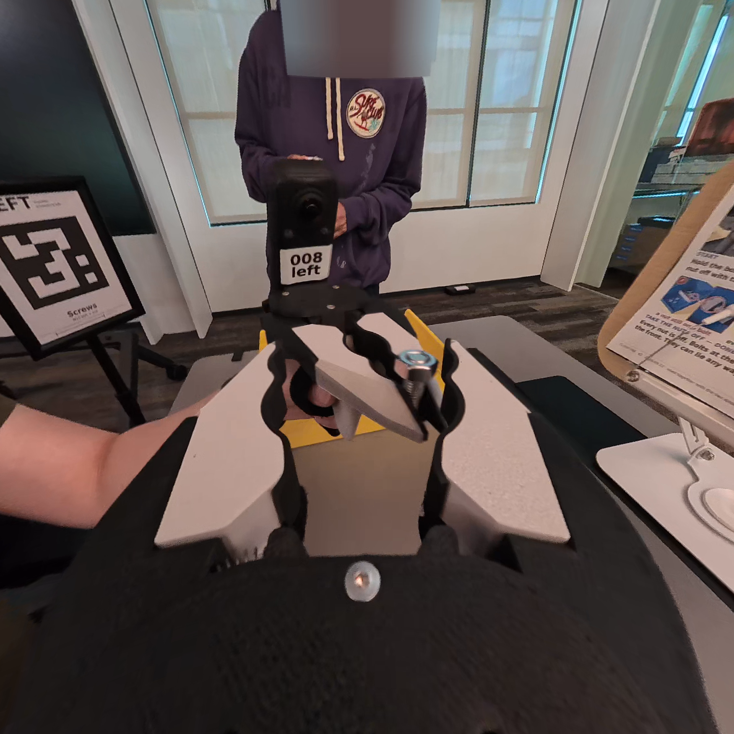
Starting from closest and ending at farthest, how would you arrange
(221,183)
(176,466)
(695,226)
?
1. (176,466)
2. (695,226)
3. (221,183)

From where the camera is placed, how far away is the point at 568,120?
2.619 m

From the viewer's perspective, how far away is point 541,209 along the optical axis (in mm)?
2944

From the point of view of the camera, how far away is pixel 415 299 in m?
2.983

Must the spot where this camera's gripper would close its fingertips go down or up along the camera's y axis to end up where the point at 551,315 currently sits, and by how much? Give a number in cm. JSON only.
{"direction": "up", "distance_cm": 41.3}

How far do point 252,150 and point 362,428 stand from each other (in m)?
0.713

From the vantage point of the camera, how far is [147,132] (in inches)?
79.28

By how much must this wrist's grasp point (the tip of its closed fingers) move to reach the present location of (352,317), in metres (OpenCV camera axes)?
(-0.009, -0.019, 0.057)

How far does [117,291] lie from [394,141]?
0.758 meters

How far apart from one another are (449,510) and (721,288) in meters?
0.379

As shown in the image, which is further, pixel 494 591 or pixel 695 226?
pixel 695 226

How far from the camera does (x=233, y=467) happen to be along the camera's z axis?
7.3 centimetres

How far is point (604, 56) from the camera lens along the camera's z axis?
2348 mm

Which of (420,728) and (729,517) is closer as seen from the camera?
(420,728)

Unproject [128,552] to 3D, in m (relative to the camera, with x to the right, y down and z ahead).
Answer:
(-0.044, 0.035, 0.057)

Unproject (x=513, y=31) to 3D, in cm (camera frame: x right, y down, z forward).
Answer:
(110.2, -252.1, 231.4)

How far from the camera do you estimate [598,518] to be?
6.3cm

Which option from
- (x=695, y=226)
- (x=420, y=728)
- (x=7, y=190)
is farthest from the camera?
(x=7, y=190)

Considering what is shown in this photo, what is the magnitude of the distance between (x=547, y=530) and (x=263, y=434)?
6.8 cm

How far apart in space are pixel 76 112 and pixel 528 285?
3391mm

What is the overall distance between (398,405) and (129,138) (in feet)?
8.381

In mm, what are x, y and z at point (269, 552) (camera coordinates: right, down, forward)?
(-18, 34, 57)

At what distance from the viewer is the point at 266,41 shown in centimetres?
63.9

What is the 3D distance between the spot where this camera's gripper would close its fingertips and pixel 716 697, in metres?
0.364

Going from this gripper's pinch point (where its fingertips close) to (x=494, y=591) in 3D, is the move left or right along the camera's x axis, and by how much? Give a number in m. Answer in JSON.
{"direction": "right", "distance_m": 0.022}

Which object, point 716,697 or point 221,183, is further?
point 221,183

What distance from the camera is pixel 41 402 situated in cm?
178.3
